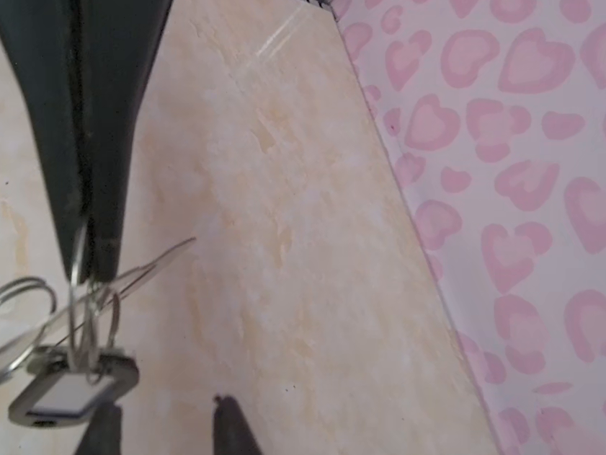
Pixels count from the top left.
Looking at this photo, what's the depth of the surface at x=406, y=126? Reply in plain English. -> Looking through the camera, the surface at x=406, y=126 is about 73.3 centimeters away.
Looking at this photo, what's the depth of the surface at x=286, y=214? Reply in plain English. -> Looking through the camera, the surface at x=286, y=214 is about 52.4 centimeters away.
Looking at this photo, what's the depth of the surface at x=312, y=15? Reply in plain English. -> Looking through the camera, the surface at x=312, y=15 is about 74.1 centimeters away.
Looking at this photo, what's the depth of the surface at x=110, y=149? Reply in plain English. -> Looking through the camera, the surface at x=110, y=149 is about 7.7 centimeters away.
Looking at this photo, what's the depth of the surface at x=487, y=94? Reply in plain English. -> Looking through the camera, the surface at x=487, y=94 is about 66.2 centimeters away.
